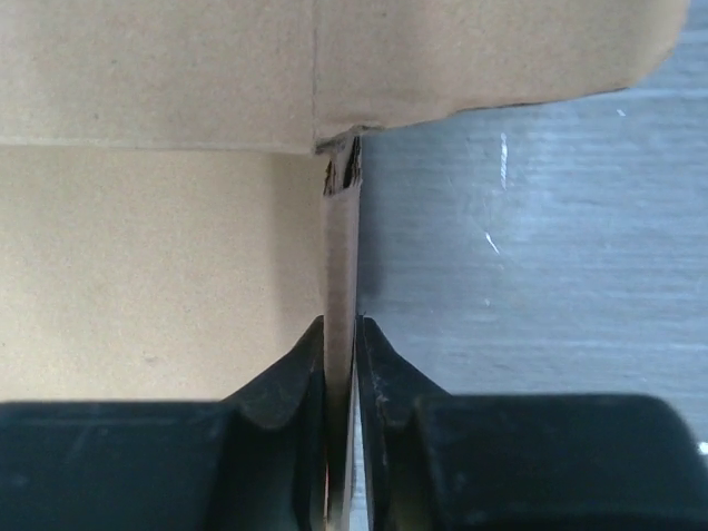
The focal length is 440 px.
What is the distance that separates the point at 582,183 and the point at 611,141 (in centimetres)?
1.4

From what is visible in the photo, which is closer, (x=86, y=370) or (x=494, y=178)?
(x=494, y=178)

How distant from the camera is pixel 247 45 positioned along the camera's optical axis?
0.07 meters

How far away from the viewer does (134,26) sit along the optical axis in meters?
0.07

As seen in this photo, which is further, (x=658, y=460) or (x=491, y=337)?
(x=491, y=337)

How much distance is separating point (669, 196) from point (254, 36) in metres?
0.13

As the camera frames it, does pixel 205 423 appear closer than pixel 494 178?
Yes

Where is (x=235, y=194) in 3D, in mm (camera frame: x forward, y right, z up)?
(141, -38, 23)

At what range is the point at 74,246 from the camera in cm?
15.2

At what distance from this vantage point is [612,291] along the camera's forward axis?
0.15m

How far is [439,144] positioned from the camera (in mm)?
131

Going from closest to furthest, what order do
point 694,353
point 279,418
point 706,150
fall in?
point 279,418 < point 706,150 < point 694,353

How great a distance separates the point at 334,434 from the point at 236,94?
0.263ft

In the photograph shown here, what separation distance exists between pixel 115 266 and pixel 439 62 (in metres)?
0.13

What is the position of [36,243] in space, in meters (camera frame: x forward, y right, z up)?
(0.152, -0.113, 0.008)

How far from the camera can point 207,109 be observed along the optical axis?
0.07m

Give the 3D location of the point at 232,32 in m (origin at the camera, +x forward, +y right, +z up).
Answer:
(0.067, -0.019, 0.036)

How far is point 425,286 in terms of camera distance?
0.15m

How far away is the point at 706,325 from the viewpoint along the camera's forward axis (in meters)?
0.15

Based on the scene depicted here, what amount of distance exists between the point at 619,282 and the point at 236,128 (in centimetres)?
13.5

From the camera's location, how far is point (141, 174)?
0.458 ft

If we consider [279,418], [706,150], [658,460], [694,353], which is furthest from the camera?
[694,353]
